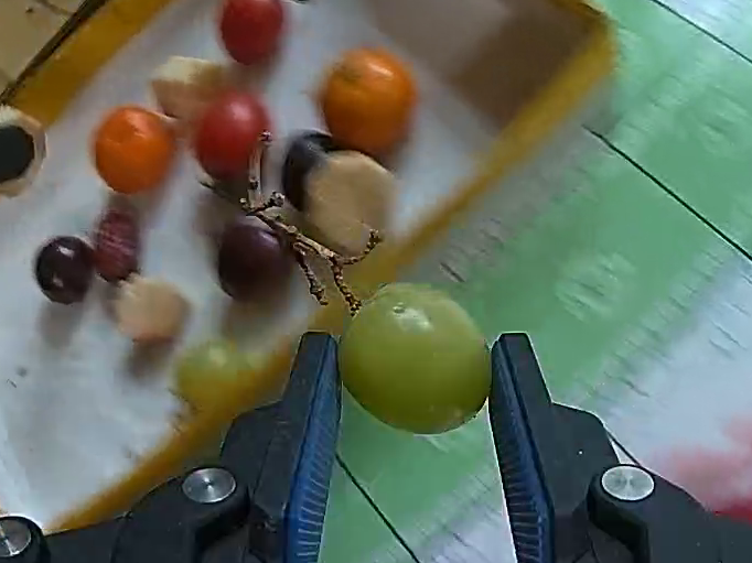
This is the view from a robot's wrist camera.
Would the horizontal pixel coordinate of the centre be smaller than that of the tray at 43,418? Answer: no
Should a person facing the camera turn right to look at the tray at 43,418? Answer: yes
